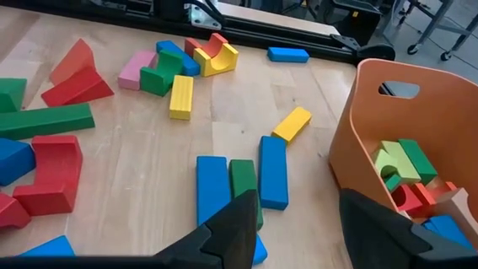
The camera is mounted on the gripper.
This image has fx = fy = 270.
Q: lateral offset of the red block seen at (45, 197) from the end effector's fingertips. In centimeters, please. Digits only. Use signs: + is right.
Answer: -18
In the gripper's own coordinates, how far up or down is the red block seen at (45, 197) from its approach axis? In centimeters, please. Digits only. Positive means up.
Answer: -5
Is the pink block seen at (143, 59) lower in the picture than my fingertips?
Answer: no
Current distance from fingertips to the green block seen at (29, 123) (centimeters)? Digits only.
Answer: 27
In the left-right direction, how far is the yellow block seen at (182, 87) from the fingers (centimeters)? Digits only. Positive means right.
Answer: -12
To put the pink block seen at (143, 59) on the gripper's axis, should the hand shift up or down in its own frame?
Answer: up
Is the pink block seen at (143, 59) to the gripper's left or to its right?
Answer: left
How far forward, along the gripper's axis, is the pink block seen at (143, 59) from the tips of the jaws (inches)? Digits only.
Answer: 11
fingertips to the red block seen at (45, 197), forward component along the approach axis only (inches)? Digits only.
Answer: 3
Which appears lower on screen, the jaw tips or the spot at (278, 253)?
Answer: the spot at (278, 253)
